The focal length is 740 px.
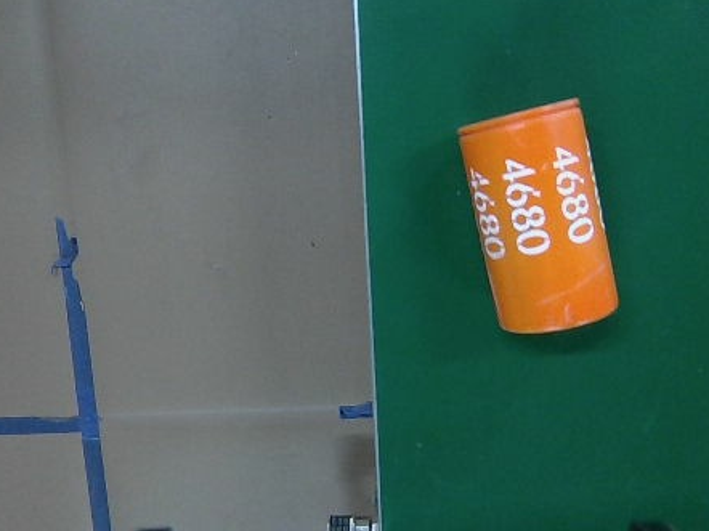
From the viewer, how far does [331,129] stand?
371 mm

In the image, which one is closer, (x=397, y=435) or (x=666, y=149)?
(x=666, y=149)

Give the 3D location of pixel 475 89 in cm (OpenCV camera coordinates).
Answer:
(4.8, -7.0, 29.5)

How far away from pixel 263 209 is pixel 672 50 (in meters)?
0.200

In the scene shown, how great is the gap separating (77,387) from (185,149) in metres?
0.142

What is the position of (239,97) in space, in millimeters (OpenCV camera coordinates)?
(-57, -84, 371)

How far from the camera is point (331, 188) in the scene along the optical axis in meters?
0.376

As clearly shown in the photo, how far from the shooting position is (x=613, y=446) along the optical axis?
318 millimetres

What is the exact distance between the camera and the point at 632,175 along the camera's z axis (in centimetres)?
29.9

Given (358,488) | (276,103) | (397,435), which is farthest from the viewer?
(358,488)

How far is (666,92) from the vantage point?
0.293m

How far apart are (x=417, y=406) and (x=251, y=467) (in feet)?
0.426

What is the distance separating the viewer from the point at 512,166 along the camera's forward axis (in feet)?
0.903

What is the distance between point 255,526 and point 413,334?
0.170 metres

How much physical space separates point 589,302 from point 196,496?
0.243 meters

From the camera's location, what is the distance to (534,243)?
0.920ft

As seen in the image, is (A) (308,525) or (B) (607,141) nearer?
(B) (607,141)

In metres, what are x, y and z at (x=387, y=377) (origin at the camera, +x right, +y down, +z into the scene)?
(0.014, 0.048, 0.315)

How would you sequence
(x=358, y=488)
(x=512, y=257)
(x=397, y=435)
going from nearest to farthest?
(x=512, y=257)
(x=397, y=435)
(x=358, y=488)

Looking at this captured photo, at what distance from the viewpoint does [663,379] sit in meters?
0.312

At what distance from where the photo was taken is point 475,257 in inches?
12.06

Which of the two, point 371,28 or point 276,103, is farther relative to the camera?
point 276,103

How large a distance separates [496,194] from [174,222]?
179 millimetres
